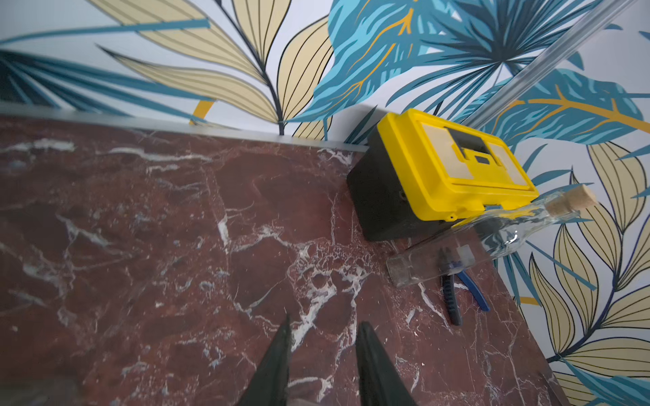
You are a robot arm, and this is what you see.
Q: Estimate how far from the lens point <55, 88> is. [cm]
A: 29.0 cm
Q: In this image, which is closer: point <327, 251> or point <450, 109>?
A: Point <327, 251>
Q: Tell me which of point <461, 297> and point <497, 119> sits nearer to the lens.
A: Point <461, 297>
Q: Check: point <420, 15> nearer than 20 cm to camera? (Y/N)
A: N
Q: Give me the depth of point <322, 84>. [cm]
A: 41.4 cm
